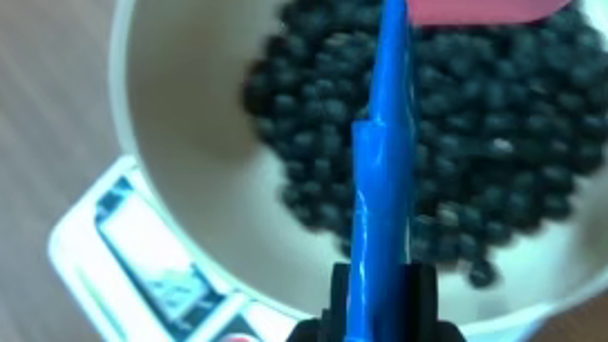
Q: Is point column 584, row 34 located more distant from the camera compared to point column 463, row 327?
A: Yes
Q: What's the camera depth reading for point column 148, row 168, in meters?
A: 0.199
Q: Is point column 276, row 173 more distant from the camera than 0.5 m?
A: No
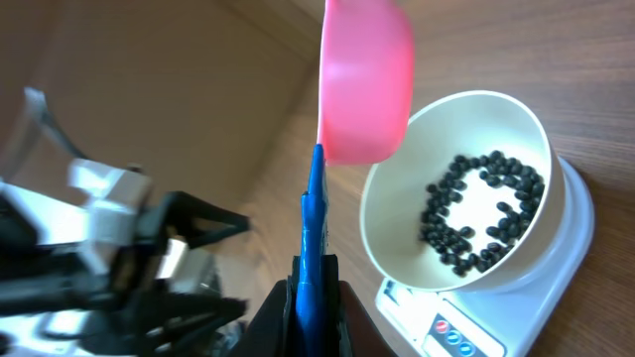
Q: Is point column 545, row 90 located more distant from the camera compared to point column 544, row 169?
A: Yes
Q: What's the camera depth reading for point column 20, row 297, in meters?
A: 0.238
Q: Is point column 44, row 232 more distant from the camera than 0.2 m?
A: Yes
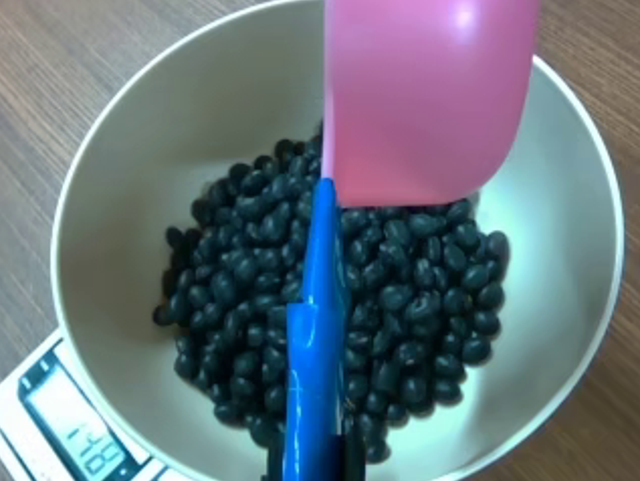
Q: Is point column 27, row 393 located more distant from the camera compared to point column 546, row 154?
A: Yes
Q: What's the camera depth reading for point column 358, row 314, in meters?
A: 0.226
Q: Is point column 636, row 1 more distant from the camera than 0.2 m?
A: Yes
